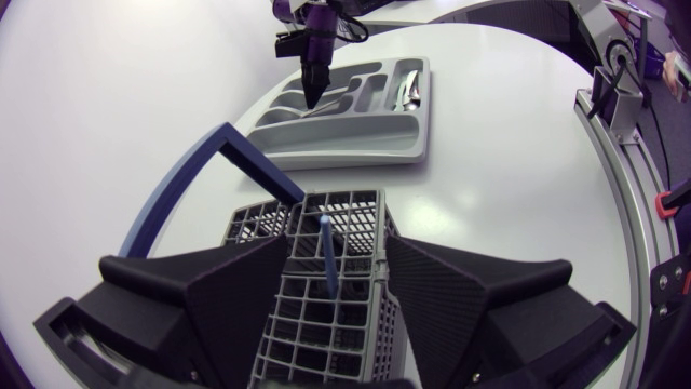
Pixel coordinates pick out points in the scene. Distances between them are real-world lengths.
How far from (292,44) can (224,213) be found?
0.34 metres

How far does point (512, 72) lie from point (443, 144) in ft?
0.78

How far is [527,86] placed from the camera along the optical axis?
0.31m

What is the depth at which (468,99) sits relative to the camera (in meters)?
0.35

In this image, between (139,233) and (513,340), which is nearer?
(513,340)

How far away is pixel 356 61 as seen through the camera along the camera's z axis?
644mm

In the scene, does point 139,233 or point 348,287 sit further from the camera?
point 348,287

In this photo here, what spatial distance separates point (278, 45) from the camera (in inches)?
14.27

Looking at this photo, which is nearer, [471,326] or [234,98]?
[471,326]

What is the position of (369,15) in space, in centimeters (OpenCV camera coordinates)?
(16.7, -77.5, 99.2)

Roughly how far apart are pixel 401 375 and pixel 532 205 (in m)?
0.22

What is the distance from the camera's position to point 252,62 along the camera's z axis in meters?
0.86

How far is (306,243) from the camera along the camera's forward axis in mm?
171

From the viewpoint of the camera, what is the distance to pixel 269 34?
940 millimetres

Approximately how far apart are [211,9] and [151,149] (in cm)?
56.3

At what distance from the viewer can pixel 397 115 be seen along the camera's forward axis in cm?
34.4

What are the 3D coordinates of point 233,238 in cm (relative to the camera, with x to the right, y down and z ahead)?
(-9.2, 5.6, 20.5)
